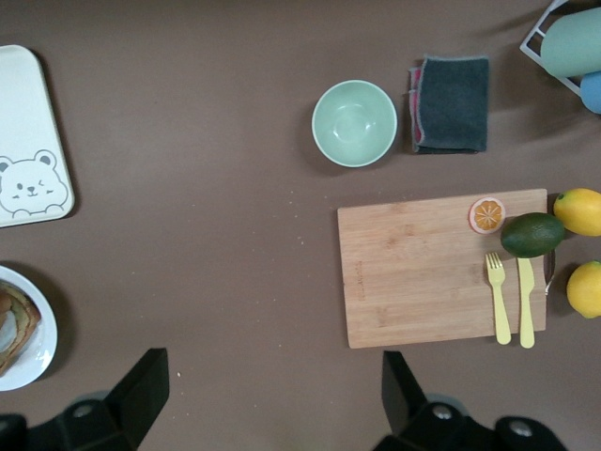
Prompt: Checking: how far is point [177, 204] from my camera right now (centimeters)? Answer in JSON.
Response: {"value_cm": 59.4}

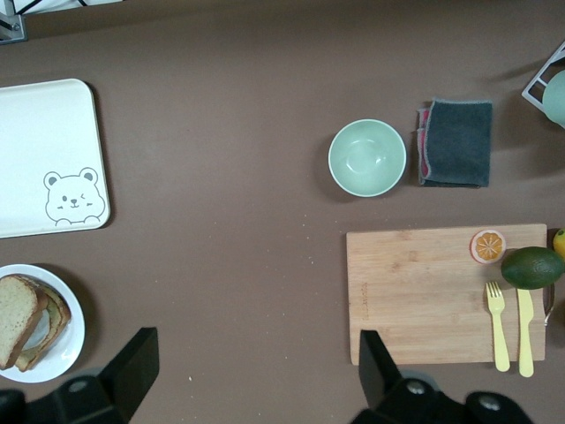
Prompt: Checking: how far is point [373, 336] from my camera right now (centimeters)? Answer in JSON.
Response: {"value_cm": 13.9}

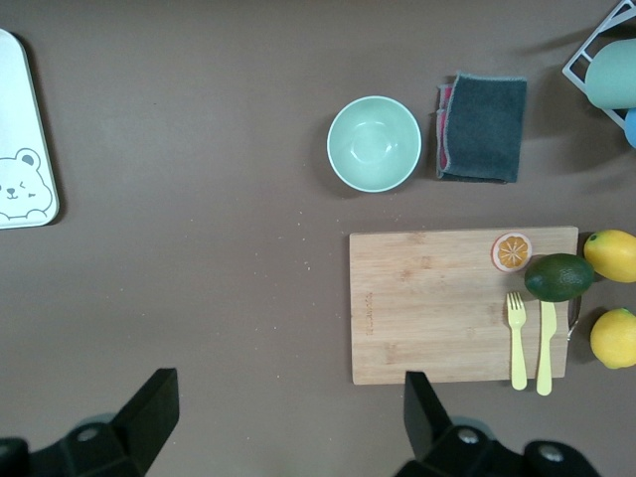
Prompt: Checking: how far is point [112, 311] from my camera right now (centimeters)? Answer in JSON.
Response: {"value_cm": 59.7}

